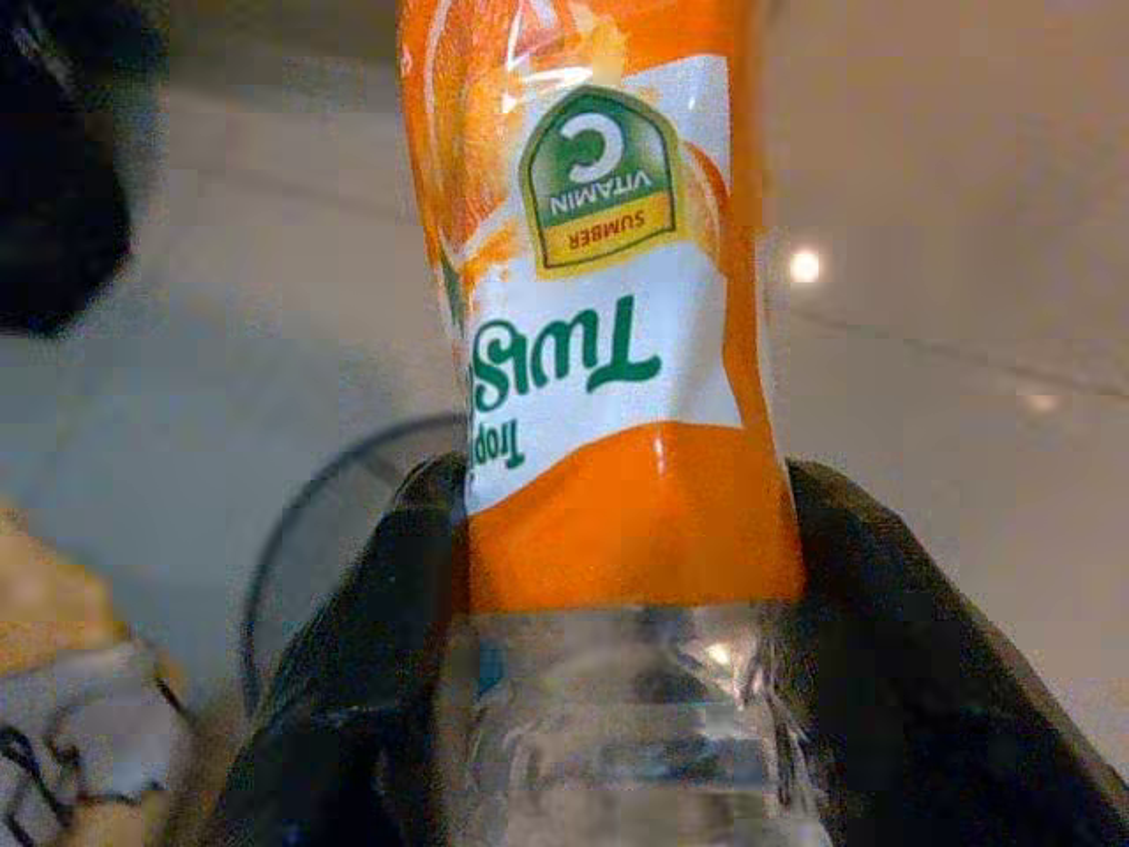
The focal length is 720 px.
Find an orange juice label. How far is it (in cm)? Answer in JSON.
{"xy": [583, 133], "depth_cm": 7.5}
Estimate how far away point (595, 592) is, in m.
0.07
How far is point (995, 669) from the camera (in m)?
0.06
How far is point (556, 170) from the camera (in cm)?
7.6
